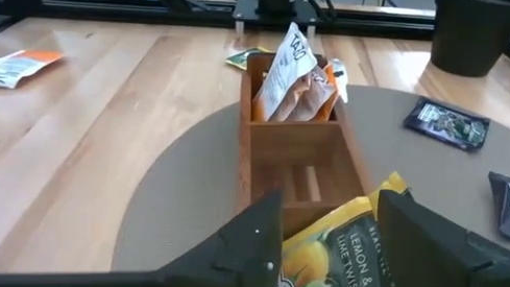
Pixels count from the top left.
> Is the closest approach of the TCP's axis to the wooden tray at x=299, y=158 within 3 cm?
no
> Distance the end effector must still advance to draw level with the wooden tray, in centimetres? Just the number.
14.1
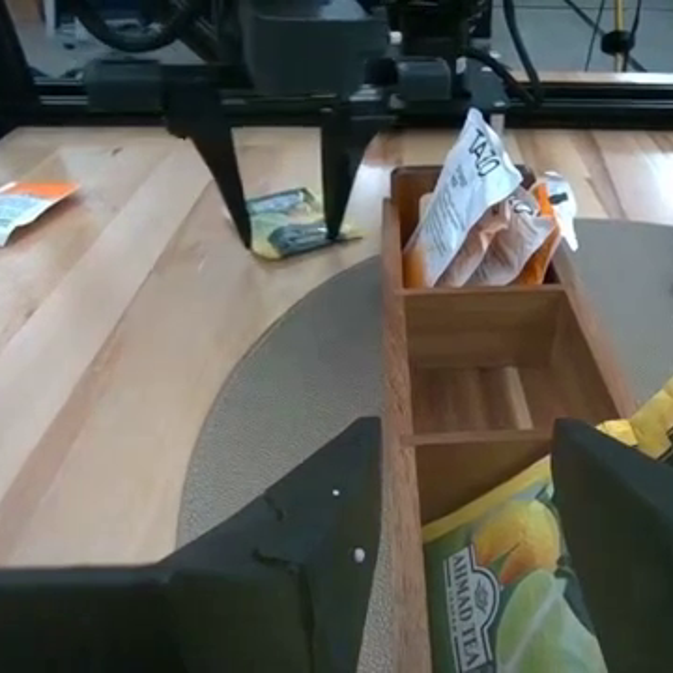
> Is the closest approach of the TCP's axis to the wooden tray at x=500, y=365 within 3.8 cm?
no
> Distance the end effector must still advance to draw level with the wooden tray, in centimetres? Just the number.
14.6
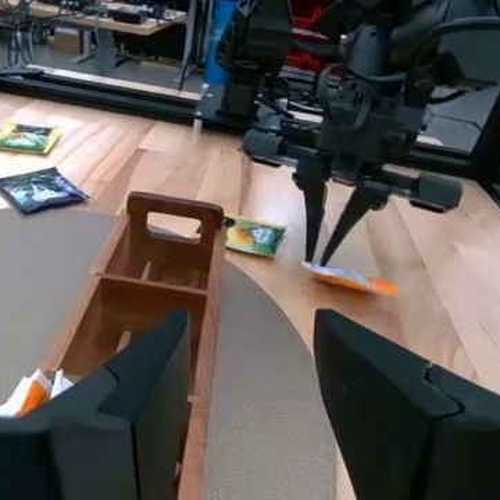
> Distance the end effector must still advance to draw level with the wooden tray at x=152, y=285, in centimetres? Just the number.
14.4
